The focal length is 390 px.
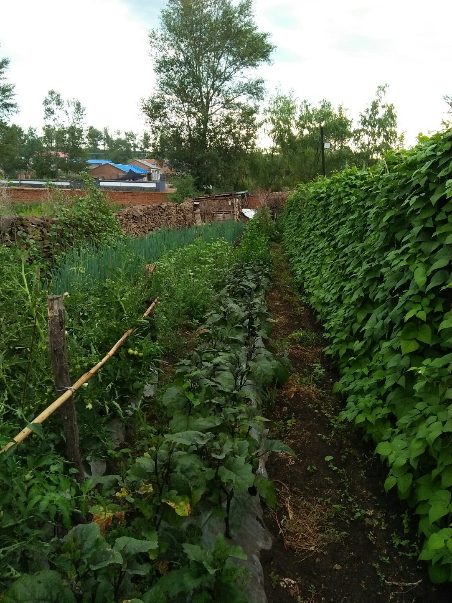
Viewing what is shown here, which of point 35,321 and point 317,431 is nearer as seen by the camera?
point 35,321

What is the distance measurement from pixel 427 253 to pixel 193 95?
28536 millimetres

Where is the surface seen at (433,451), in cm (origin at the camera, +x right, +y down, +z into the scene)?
(109, 79, 204)

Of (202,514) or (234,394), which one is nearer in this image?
(202,514)

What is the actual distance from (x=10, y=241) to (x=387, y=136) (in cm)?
3437

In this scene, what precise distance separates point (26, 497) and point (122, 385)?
5.14 ft

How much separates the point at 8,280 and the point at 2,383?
1374mm

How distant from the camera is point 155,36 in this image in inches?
1041

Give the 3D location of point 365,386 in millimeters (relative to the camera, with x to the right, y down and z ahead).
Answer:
(1083, 663, 3002)

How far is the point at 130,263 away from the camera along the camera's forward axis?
16.0 feet

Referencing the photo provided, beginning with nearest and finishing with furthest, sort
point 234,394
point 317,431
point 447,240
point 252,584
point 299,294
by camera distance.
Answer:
point 252,584 < point 447,240 < point 234,394 < point 317,431 < point 299,294

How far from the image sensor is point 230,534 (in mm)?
2049

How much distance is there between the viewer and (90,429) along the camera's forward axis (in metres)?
2.22

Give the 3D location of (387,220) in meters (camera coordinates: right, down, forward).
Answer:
(1.35, -0.68, 3.22)

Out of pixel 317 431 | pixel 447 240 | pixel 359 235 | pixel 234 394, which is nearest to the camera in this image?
pixel 447 240

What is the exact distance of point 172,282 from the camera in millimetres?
5035

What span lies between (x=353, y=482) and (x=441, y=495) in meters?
0.85

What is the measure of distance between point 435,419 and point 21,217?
19.6ft

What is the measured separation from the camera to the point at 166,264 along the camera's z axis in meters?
5.18

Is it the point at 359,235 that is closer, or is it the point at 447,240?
the point at 447,240

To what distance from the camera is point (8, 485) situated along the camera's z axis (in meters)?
1.56

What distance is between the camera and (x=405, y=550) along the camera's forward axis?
2.19 metres

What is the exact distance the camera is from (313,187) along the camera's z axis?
845 cm
